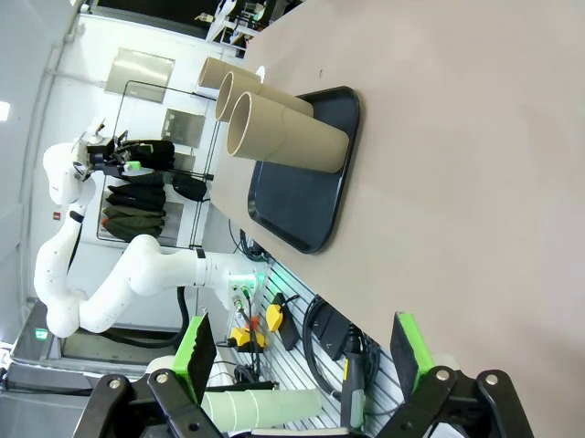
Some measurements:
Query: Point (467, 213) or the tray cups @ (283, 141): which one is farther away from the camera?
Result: the tray cups @ (283, 141)
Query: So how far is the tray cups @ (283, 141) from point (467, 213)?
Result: about 234 mm
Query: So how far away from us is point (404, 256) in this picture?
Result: about 352 mm
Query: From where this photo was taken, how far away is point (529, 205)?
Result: about 231 mm
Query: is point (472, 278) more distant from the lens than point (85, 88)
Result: no
